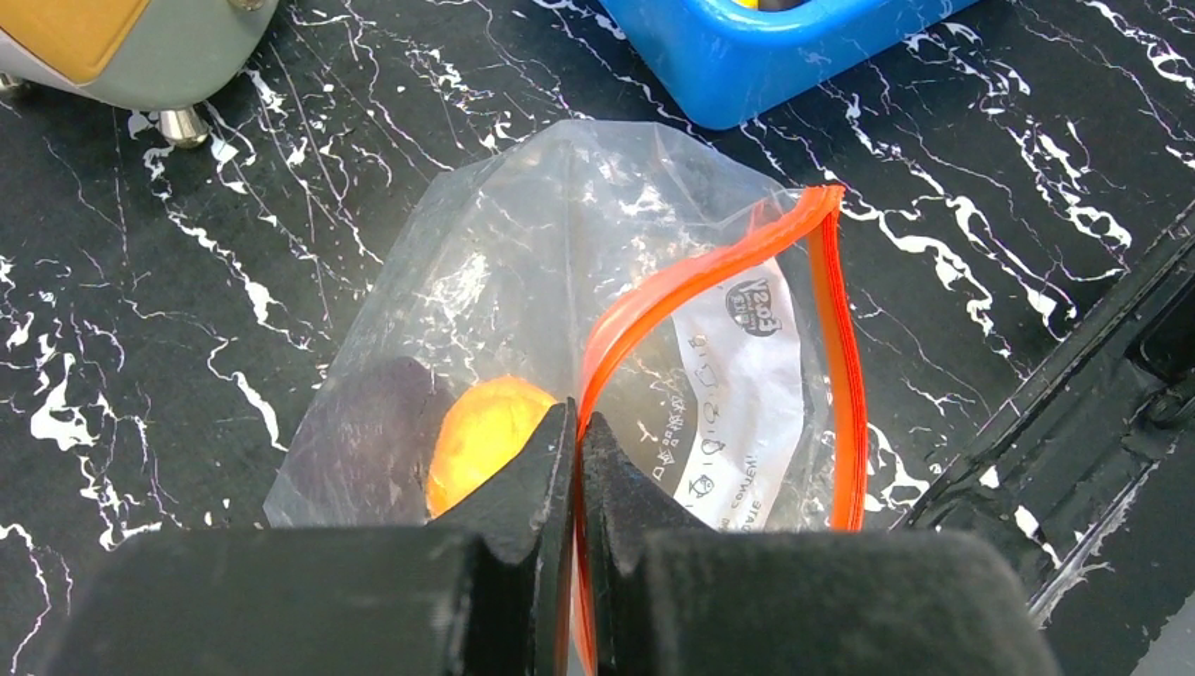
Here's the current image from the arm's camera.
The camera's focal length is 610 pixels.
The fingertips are twenty centimetres off the tabletop.
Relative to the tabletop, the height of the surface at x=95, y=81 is nine centimetres.
